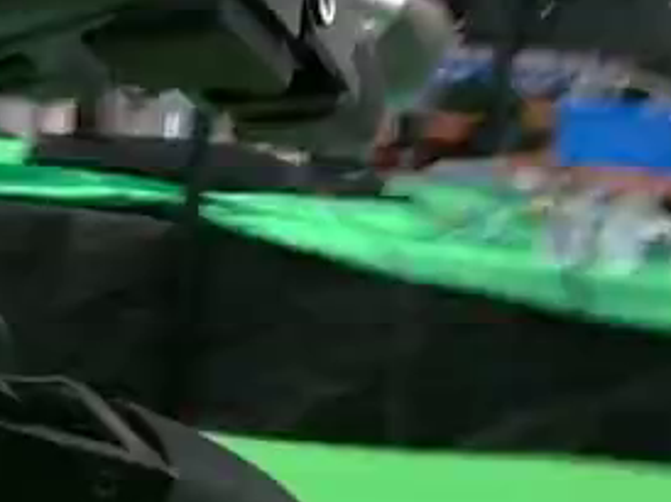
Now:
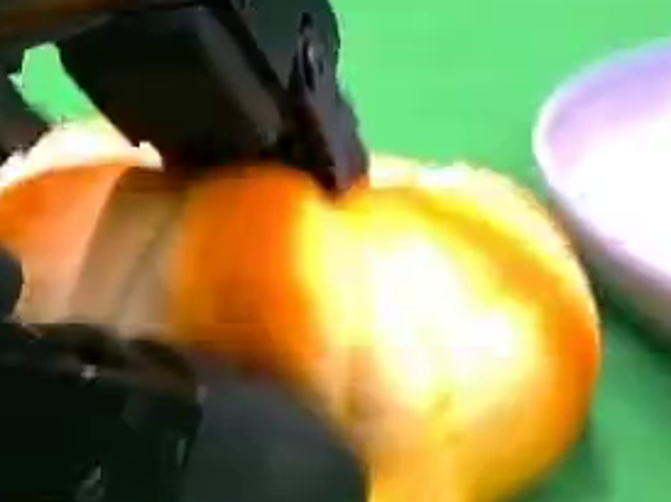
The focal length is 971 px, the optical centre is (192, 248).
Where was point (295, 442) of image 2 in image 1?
on the gripper
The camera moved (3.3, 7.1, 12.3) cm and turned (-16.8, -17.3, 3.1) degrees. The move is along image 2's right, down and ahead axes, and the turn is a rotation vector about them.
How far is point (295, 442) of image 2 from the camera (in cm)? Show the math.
Match in image 1: it moves with the camera, so can't triangulate
Estimated depth ~ 10.2 cm
